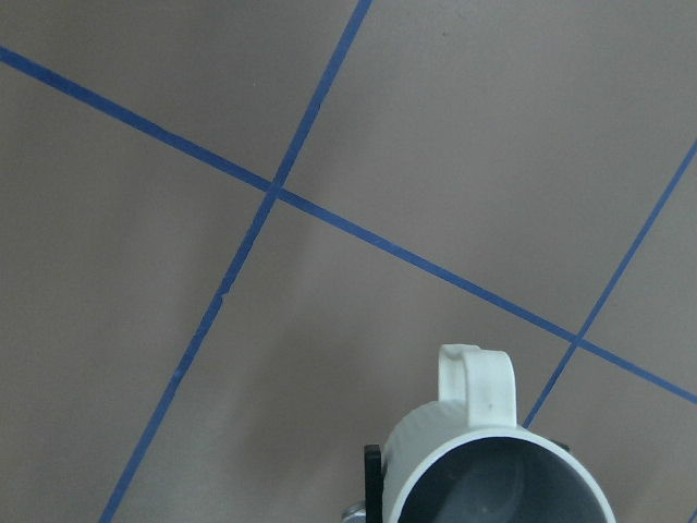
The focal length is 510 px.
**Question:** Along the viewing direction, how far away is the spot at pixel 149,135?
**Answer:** 39.2 centimeters.

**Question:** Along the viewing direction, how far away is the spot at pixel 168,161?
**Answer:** 40.1 centimeters.

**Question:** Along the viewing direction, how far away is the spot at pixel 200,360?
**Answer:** 45.7 centimeters.

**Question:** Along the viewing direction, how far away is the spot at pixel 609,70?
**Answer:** 49.4 centimeters.

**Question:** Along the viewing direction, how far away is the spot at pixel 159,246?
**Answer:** 41.8 centimeters.

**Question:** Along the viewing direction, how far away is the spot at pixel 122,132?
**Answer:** 38.5 centimeters.

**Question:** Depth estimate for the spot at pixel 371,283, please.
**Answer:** 48.5 centimeters.

